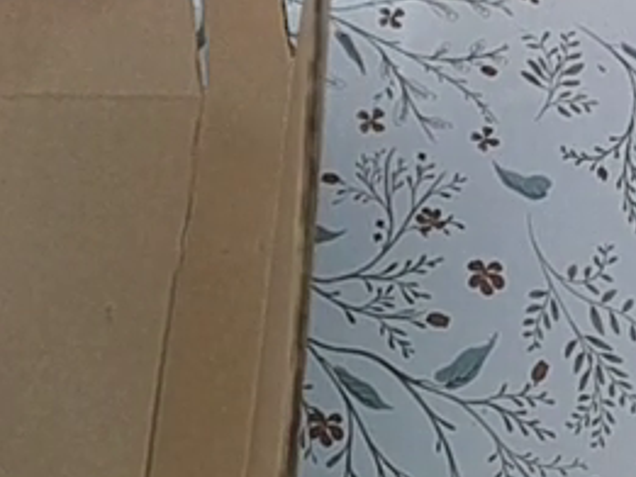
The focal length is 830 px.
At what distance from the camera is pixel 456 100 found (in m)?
0.40

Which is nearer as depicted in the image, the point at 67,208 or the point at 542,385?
the point at 542,385

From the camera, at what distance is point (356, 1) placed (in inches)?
16.68

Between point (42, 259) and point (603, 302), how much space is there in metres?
0.25

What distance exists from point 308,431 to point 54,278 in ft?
0.43

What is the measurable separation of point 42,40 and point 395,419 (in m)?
0.25

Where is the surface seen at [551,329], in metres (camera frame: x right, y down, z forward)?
(0.101, 0.038, 0.350)

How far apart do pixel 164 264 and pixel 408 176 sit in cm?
11.8

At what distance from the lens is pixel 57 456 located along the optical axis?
0.33 meters

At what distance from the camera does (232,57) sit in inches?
14.92

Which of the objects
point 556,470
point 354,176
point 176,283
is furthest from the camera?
point 354,176

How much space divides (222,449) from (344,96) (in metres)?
0.18

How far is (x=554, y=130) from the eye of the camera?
38.6cm

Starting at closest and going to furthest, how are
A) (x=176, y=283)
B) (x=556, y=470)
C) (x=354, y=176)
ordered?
(x=556, y=470) → (x=176, y=283) → (x=354, y=176)

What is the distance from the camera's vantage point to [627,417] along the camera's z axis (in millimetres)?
332

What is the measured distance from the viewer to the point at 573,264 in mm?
360

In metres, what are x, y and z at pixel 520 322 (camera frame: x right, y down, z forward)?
(0.088, 0.035, 0.352)

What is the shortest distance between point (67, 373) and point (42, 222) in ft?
0.23

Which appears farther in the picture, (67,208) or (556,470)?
(67,208)

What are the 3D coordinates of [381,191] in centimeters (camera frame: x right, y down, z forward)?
(2.9, -2.2, 38.1)

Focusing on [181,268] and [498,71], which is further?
[498,71]

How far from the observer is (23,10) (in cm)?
40.6

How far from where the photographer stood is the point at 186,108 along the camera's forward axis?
376 mm
